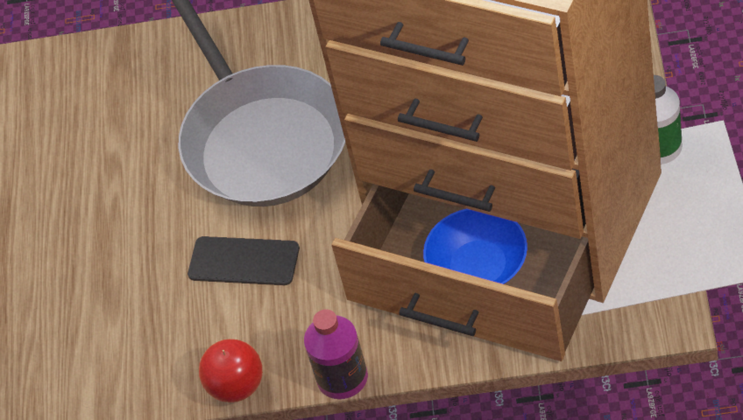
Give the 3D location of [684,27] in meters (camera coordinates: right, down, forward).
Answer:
(0.572, -0.334, 4.229)

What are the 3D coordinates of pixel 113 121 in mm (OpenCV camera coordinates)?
(-370, -127, 3318)

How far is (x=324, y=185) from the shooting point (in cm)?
319.2

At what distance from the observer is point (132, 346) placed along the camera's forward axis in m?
3.080

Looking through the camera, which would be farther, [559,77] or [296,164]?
[296,164]

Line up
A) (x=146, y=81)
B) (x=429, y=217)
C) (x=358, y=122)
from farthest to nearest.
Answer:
1. (x=146, y=81)
2. (x=429, y=217)
3. (x=358, y=122)

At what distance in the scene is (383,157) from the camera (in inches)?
115.09

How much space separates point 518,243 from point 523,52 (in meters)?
0.477

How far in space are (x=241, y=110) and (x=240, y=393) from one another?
1.638 feet

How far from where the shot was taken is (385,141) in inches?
113.75

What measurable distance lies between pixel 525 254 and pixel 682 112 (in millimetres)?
1182

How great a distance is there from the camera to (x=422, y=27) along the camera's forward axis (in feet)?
8.733

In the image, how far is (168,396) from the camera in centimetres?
302.4

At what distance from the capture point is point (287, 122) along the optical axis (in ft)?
10.706

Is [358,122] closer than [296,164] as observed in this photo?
Yes

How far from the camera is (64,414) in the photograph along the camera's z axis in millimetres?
3033

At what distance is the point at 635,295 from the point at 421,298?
0.922ft
